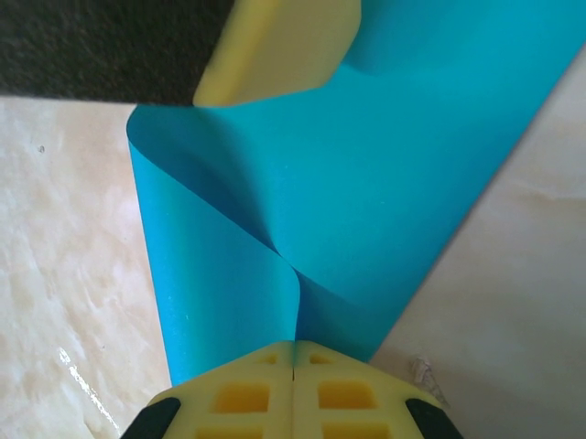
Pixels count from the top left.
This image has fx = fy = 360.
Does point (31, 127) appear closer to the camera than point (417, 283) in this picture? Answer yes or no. no
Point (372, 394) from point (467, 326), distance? approximately 0.026 m
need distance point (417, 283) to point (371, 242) approximately 0.014 m
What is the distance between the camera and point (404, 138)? approximately 0.080 m
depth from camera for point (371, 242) approximately 0.084 m
